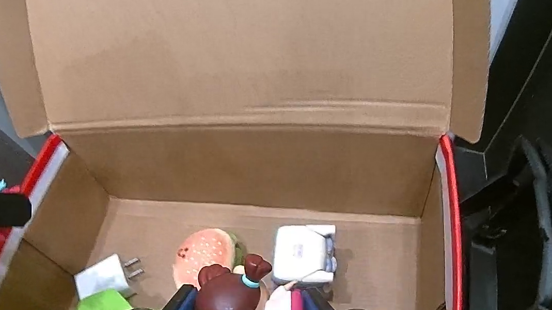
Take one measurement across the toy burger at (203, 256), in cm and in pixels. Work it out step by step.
Actual size: about 5.5 cm
Opposite edges: (173, 272), (238, 239)
Apparent size = sqrt((238 - 173)^2 + (272 - 239)^2) = 73 px
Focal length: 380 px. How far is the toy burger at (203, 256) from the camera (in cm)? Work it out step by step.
Depth = focal length * actual size / apparent size = 380 * 5.5 / 73 = 28.6 cm
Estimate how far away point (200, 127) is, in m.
0.25
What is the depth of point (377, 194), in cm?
26.9
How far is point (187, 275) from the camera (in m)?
0.27
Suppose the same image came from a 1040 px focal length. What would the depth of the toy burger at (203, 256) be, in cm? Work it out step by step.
Depth = focal length * actual size / apparent size = 1040 * 5.5 / 73 = 78.4 cm
